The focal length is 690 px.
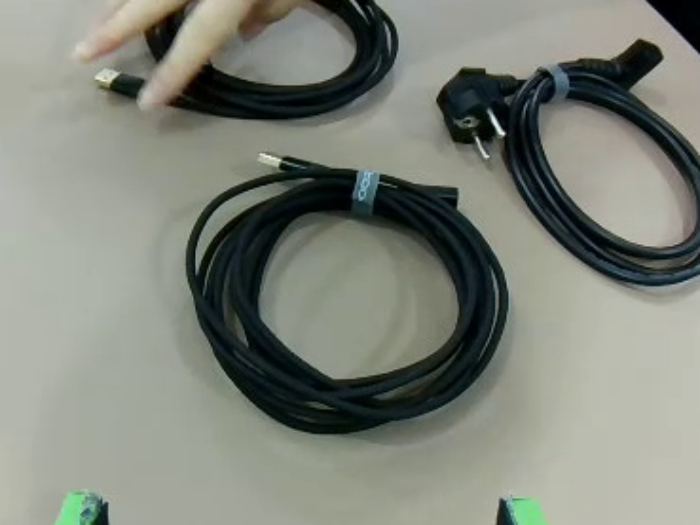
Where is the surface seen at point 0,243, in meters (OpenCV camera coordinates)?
(-0.175, -0.012, 0.314)

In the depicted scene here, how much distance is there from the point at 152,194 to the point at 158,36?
0.381 ft

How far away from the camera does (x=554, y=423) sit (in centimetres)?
30.2

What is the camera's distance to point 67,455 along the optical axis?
26.2 centimetres

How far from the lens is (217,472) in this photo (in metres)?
0.27

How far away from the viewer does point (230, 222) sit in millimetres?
323

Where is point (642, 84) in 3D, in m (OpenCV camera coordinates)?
(0.210, -0.129, 0.451)

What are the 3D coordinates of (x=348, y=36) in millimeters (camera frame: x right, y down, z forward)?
(1, -147, 430)

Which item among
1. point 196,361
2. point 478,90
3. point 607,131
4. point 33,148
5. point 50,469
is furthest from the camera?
point 607,131

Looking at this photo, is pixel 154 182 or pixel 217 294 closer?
pixel 217 294

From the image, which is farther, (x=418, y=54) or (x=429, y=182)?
(x=418, y=54)

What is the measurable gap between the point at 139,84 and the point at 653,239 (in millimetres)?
309

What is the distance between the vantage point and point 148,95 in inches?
13.64

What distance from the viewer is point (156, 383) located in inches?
11.28

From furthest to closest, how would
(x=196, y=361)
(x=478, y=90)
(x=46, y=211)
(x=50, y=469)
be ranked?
1. (x=478, y=90)
2. (x=46, y=211)
3. (x=196, y=361)
4. (x=50, y=469)

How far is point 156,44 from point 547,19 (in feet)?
0.92

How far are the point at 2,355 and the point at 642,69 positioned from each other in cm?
42.1

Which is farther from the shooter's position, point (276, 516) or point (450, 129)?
point (450, 129)

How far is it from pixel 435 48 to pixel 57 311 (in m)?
0.29

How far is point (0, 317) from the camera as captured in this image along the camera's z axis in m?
0.29

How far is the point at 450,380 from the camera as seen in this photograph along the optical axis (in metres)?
0.29

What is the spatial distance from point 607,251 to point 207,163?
0.720 ft

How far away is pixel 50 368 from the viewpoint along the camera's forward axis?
11.13 inches
